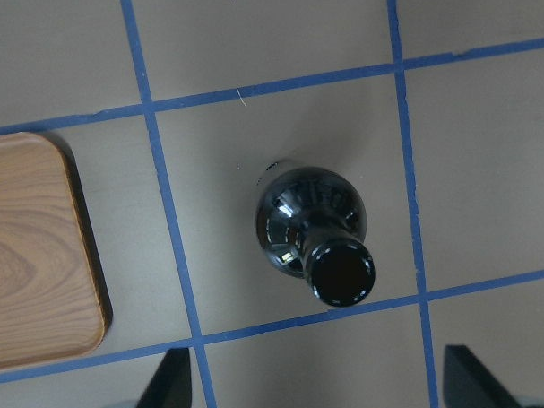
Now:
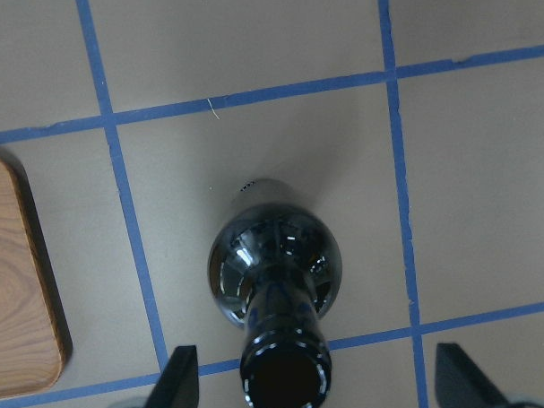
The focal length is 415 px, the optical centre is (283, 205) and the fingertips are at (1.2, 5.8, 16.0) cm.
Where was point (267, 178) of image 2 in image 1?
[289, 159]
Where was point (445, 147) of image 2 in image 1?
[447, 131]
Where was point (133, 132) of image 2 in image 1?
[170, 118]
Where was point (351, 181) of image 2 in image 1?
[364, 162]
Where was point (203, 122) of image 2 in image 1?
[232, 109]
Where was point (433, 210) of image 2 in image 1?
[437, 187]
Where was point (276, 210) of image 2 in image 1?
[309, 172]
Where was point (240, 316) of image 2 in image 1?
[285, 259]
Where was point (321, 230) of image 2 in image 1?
[349, 188]
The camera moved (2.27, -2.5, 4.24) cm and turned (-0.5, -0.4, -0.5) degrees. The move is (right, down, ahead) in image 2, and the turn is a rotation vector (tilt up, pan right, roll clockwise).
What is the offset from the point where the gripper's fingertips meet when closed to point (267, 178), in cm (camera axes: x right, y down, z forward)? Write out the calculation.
In image 1: (289, 159)
Lens distortion: small
Without the rotation = (289, 159) rotated by (0.5, 0.4, 0.5) degrees = (292, 155)
Shift in x = 292 - 267 = 25 px
Pixels from centre = 292 - 283 = 9 px
Depth = (focal length * move right - pixels from centre * move ahead) / shift = (415 * 2.27 - 9 * 4.24) / 25 = (942.05 - 38.16) / 25 = 903.89 / 25 = 36.2 cm
Right of the camera = (x - centre x) * depth / focal length = (267 - 283) * 36.2 / 415 = -1.4 cm
Down from the camera = (y - centre y) * depth / focal length = (178 - 205) * 36.2 / 415 = -2.4 cm
Offset = (right, down, depth) - fingertips = (-1.4, -2.4, 36.2) - (1.2, 5.8, 16.0) = (-2.6, -8.2, 20.2) cm
Between the fingers? no
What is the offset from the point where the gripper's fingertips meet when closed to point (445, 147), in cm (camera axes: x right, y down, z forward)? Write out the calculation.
In image 1: (447, 131)
Lens distortion: small
Without the rotation = (447, 131) rotated by (0.5, 0.4, 0.5) degrees = (451, 128)
Shift in y = 128 - 147 = -19 px
Pixels from centre = 128 - 205 = -77 px
Depth = (focal length * move down - pixels from centre * move ahead) / shift = (415 * (-2.5) - (-77) * 4.24) / (-19) = (-1037.5 - (-326.48)) / (-19) = -711.02 / (-19) = 37.4 cm
Right of the camera = (x - centre x) * depth / focal length = (445 - 283) * 37.4 / 415 = 14.6 cm
Down from the camera = (y - centre y) * depth / focal length = (147 - 205) * 37.4 / 415 = -5.2 cm
Offset = (right, down, depth) - fingertips = (14.6, -5.2, 37.4) - (1.2, 5.8, 16.0) = (13.4, -11.0, 21.4) cm
Between the fingers? no
